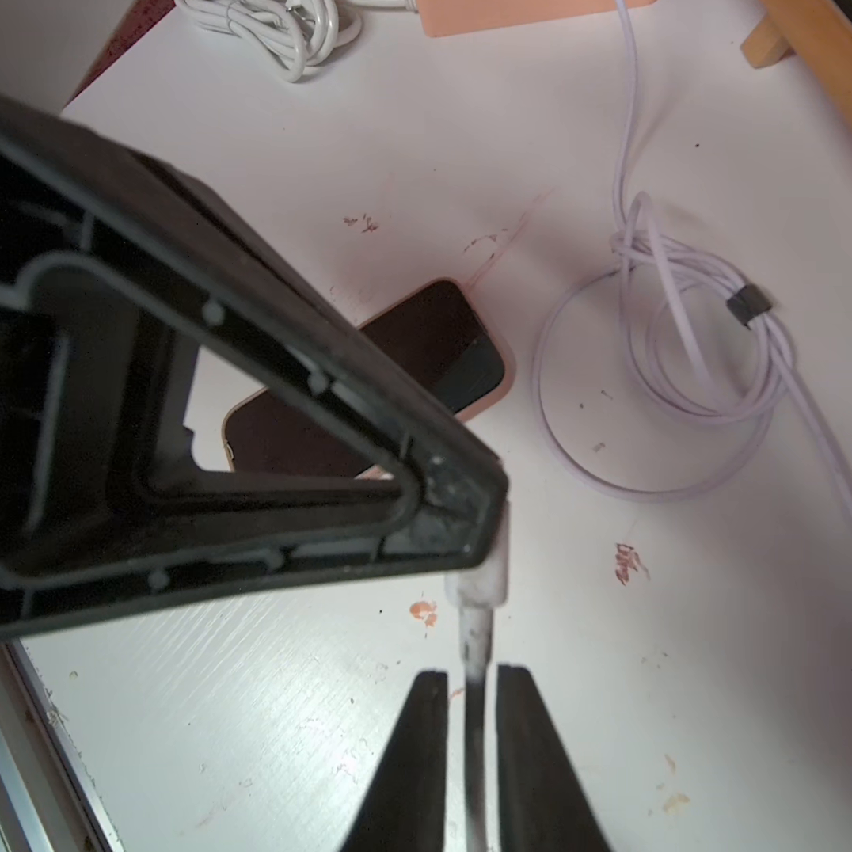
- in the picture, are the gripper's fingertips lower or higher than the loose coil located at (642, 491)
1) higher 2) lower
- 2
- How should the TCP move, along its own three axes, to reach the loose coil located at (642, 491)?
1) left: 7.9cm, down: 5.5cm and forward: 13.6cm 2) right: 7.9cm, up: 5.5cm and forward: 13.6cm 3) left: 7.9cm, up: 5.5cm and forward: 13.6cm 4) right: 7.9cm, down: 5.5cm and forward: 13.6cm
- 4
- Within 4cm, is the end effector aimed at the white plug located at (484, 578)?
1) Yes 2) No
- 1
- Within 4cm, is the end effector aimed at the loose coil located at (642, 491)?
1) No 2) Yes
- 1
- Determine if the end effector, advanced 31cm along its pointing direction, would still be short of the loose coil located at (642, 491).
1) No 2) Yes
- 1
